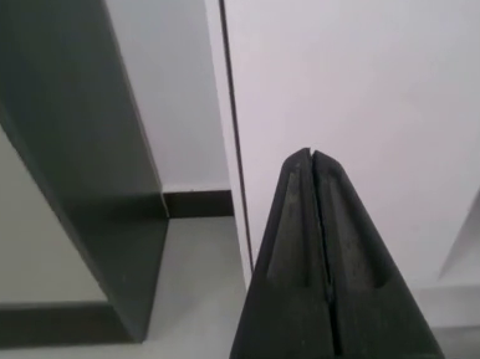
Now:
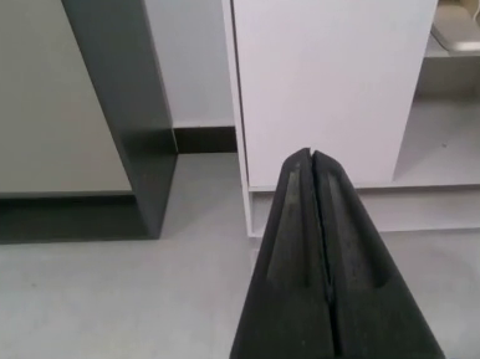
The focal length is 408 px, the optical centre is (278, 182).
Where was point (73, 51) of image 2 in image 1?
[14, 158]
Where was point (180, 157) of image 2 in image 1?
[172, 222]
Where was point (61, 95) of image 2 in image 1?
[4, 206]
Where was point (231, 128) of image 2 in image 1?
[229, 191]
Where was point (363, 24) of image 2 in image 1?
[419, 120]
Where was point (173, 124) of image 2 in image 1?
[162, 188]
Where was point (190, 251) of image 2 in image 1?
[184, 358]
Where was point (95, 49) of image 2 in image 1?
[47, 147]
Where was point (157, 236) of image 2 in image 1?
[142, 338]
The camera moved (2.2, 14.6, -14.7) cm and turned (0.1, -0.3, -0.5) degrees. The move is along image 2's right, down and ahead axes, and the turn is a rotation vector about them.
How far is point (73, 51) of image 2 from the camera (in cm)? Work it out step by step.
In image 1: (14, 158)
Lens distortion: small
Without the rotation = (14, 158) rotated by (-0.1, 0.3, 0.5) degrees = (17, 157)
Parallax in y = 157 - 51 = 106 px
Pixels from centre = 157 - 182 = -25 px
Depth = (focal length * move down - pixels from centre * move ahead) / parallax = (408 * 14.6 - (-25) * (-14.7)) / 106 = (5956.8 - 367.5) / 106 = 5589.3 / 106 = 52.7 cm
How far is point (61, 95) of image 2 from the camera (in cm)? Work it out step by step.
In image 1: (4, 206)
Lens distortion: small
Without the rotation = (4, 206) rotated by (-0.1, 0.3, 0.5) degrees = (7, 204)
Parallax in y = 204 - 95 = 109 px
Pixels from centre = 204 - 182 = 22 px
Depth = (focal length * move down - pixels from centre * move ahead) / parallax = (408 * 14.6 - 22 * (-14.7)) / 109 = (5956.8 - (-323.4)) / 109 = 6280.2 / 109 = 57.6 cm
